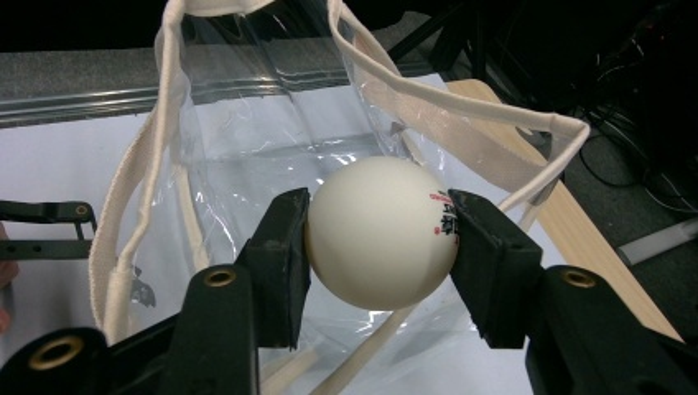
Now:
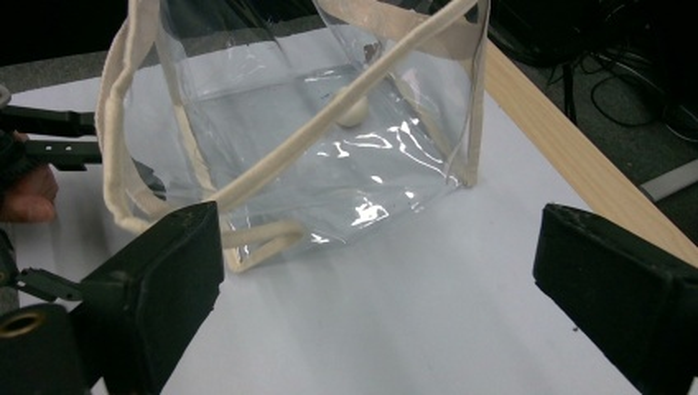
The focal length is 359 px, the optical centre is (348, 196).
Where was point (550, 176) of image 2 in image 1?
hidden
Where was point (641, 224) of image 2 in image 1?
hidden
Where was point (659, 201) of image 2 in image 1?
[635, 265]
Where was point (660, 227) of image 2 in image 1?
hidden
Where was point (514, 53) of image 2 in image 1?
[511, 99]
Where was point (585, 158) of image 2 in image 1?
[601, 261]
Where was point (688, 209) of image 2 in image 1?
[661, 276]
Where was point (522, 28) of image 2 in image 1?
[522, 77]
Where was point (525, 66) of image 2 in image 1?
hidden
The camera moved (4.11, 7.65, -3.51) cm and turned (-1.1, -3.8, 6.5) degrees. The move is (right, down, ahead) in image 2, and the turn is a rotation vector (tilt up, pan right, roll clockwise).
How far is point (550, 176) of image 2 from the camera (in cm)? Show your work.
Match in image 1: hidden, so can't triangulate
Estimated depth: about 38.2 cm
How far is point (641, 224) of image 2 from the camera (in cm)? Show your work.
Match in image 1: hidden, so can't triangulate
Estimated depth: about 38.4 cm
